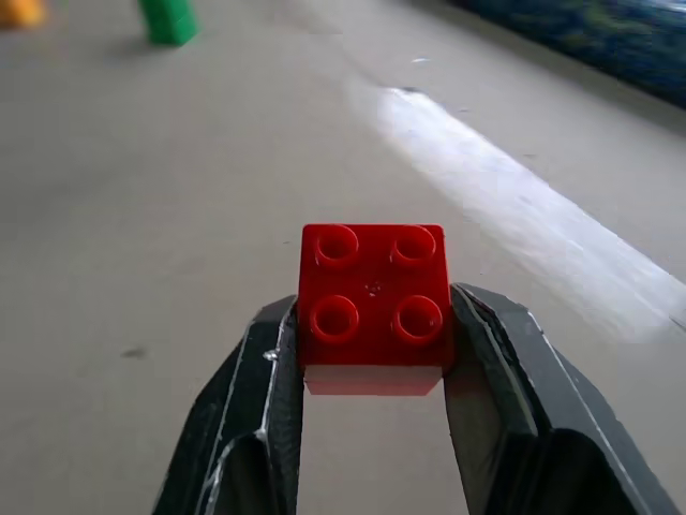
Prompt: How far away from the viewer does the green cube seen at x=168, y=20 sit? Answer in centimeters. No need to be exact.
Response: Roughly 32 centimetres

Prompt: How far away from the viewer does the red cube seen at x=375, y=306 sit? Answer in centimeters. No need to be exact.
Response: Roughly 9 centimetres

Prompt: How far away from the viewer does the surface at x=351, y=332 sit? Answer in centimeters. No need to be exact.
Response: Roughly 8 centimetres

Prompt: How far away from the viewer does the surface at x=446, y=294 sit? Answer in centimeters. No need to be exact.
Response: Roughly 9 centimetres

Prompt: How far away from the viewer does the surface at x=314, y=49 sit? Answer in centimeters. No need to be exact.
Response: Roughly 32 centimetres

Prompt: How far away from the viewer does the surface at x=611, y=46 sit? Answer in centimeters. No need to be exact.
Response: Roughly 26 centimetres

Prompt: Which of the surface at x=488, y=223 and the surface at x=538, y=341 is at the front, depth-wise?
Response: The surface at x=538, y=341

